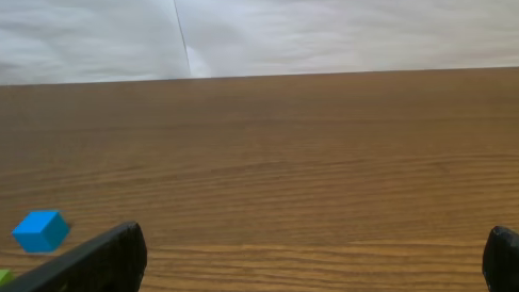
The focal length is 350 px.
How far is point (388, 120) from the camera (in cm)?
48.3
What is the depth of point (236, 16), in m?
0.583
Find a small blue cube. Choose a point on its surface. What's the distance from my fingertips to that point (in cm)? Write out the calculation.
Where the fingertips would meet: at (313, 242), depth: about 9.9 cm
Small blue cube: at (39, 233), depth: about 30.6 cm
Forward = object depth - fingertip depth = 30.6 - 9.9 = 20.7 cm
Right of the fingertips: about -24.1 cm
Down from the fingertips: about 5.7 cm
Straight-line distance = sqrt(forward^2 + right^2 + down^2) = sqrt(20.7^2 + (-24.1)^2 + 5.7^2) = 32.3 cm
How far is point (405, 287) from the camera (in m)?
0.270
